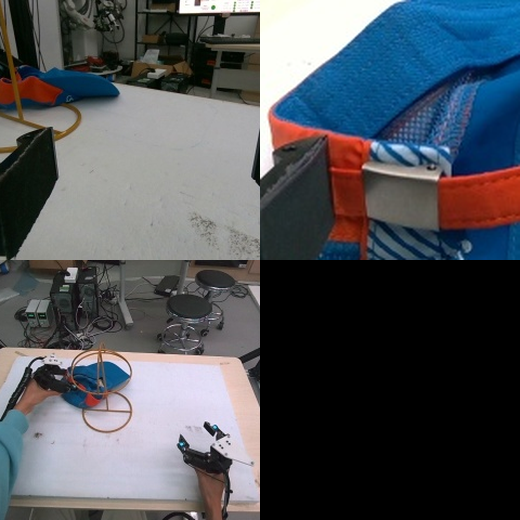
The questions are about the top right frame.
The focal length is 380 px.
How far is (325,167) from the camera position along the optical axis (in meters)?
0.089

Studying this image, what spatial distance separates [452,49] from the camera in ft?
0.455

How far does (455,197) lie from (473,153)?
24 millimetres

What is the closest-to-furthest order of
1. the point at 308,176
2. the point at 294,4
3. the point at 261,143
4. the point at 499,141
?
the point at 308,176
the point at 499,141
the point at 261,143
the point at 294,4

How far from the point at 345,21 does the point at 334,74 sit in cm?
6.9

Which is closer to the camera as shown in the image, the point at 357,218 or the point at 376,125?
the point at 357,218

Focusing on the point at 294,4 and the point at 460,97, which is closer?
the point at 460,97

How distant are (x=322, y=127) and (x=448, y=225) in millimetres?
55

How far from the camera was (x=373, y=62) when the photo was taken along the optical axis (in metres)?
0.134

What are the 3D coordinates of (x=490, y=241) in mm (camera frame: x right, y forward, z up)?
(26, 95, -29)

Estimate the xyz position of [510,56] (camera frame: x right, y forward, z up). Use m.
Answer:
(0.047, 0.146, 0.029)

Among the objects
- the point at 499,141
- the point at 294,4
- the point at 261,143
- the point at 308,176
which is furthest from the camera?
the point at 294,4

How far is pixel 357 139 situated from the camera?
9.0cm

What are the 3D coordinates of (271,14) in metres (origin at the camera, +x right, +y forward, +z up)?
(-0.068, 0.233, 0.067)

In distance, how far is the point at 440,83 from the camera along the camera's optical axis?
5.11 inches

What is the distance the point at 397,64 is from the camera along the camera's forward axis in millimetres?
133

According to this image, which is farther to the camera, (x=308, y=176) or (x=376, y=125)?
(x=376, y=125)

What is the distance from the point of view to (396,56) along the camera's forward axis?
134 millimetres

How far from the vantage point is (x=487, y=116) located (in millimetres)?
112

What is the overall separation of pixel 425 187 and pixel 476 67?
64mm

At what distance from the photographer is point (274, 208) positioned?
0.068m

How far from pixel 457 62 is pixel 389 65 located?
24 millimetres

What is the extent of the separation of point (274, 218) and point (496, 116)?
2.79 inches
